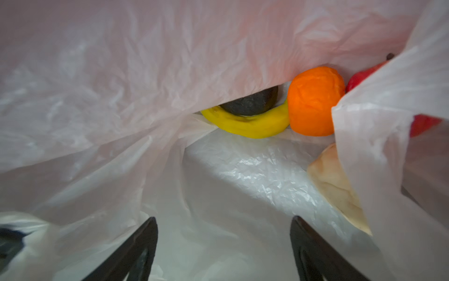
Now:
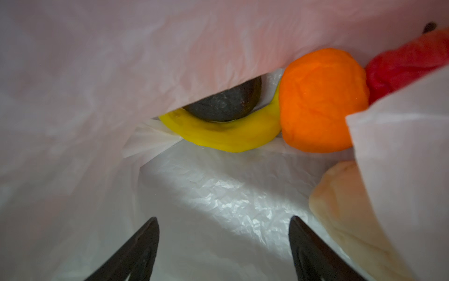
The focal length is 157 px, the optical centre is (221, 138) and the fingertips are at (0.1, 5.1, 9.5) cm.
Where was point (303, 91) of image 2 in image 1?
[301, 93]
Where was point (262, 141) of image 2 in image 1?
[276, 130]
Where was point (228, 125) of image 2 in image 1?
[252, 118]
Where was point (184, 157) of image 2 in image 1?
[217, 142]
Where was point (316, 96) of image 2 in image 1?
[309, 96]
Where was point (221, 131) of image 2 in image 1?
[246, 122]
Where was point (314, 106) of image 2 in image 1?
[308, 103]
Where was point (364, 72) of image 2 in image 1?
[342, 83]
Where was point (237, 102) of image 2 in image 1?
[260, 103]
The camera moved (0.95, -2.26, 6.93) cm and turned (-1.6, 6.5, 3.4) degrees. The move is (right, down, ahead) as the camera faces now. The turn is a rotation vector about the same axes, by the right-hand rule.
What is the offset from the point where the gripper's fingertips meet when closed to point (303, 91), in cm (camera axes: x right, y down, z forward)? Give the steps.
Match in image 1: (301, 93)
Lens distortion: small
Without the rotation = (301, 93) rotated by (1.6, -6.5, -3.4) degrees = (278, 87)
Disparity in x = 278 - 303 = -25 px
Pixels from centre = 278 - 221 = 57 px
Depth = (focal length · move right - pixels from centre · move ahead) / disparity = (157 · 0.95 - 57 · 6.93) / (-25) = (149.15 - 395.01) / (-25) = -245.86 / (-25) = 9.8 cm
Right of the camera ≈ 5.1 cm
Down from the camera ≈ -2.7 cm
Offset = (right, down, depth) - fingertips = (5.1, -2.7, 9.8) - (0.1, 5.1, 9.5) = (5.0, -7.8, 0.3) cm
Between the fingers? no
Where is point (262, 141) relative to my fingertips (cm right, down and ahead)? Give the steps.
Match in image 1: (276, 130)
Lens distortion: small
Without the rotation = (276, 130) rotated by (1.6, -6.5, -3.4) degrees = (256, 123)
Disparity in y = 123 - 141 = -18 px
Pixels from centre = 123 - 138 = -15 px
Depth = (focal length · move down - pixels from centre · move ahead) / disparity = (157 · (-2.26) - (-15) · 6.93) / (-18) = (-354.82 - (-103.95)) / (-18) = -250.87 / (-18) = 13.9 cm
Right of the camera = (x - centre x) · depth / focal length = (262 - 221) · 13.9 / 157 = 3.6 cm
Down from the camera = (y - centre y) · depth / focal length = (141 - 138) · 13.9 / 157 = 0.3 cm
Offset = (right, down, depth) - fingertips = (3.6, 0.3, 13.9) - (0.1, 5.1, 9.5) = (3.5, -4.8, 4.4) cm
Between the fingers? no
